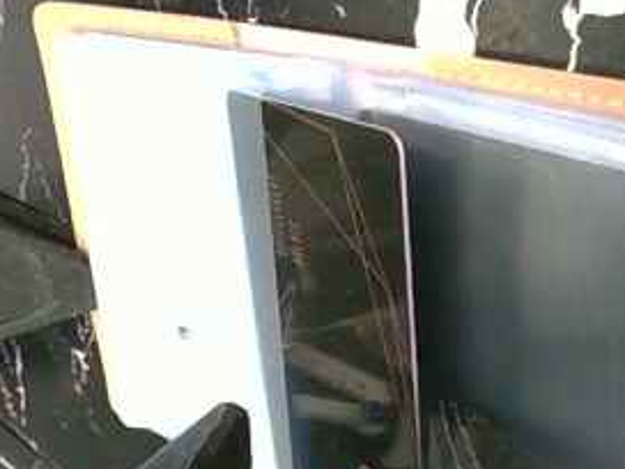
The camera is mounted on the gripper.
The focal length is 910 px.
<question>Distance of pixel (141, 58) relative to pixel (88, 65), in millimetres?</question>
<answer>17mm</answer>
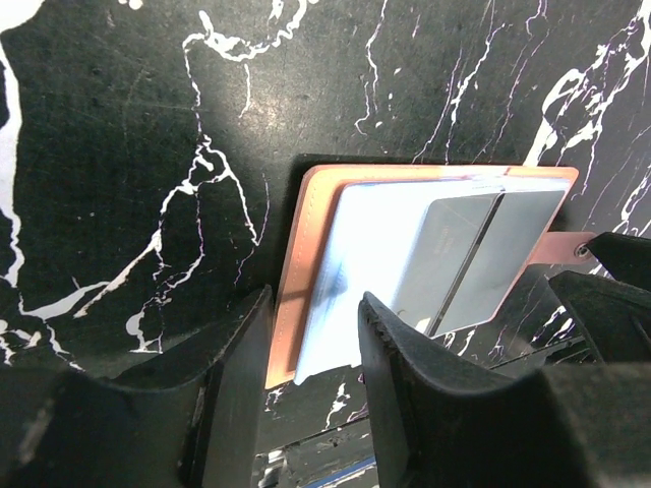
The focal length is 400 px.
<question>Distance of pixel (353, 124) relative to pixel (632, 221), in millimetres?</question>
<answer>268mm</answer>
